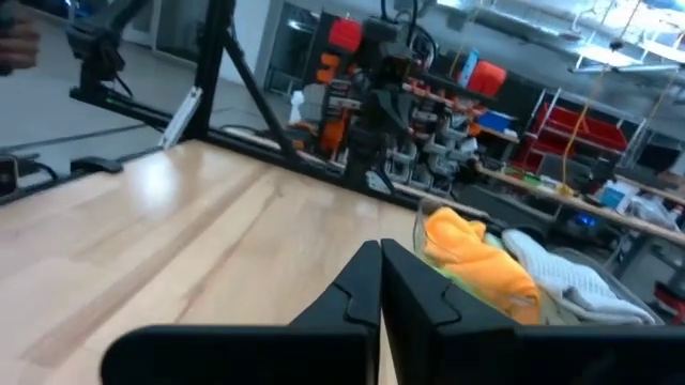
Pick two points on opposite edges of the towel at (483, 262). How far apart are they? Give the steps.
Physical span ≈ 15.7 cm
Edge pixels: (425, 220), (539, 302)
Span in the image = sqrt((539 - 425)^2 + (302 - 220)^2) = 140 px
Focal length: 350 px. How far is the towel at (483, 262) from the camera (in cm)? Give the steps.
Depth = focal length * physical span / span in the image = 350 * 15.7 / 140 = 39.2 cm
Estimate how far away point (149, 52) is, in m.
4.553
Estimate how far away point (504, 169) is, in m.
2.391
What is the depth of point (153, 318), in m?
0.288
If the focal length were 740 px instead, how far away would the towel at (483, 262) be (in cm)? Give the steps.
Depth = focal length * physical span / span in the image = 740 * 15.7 / 140 = 83.0 cm
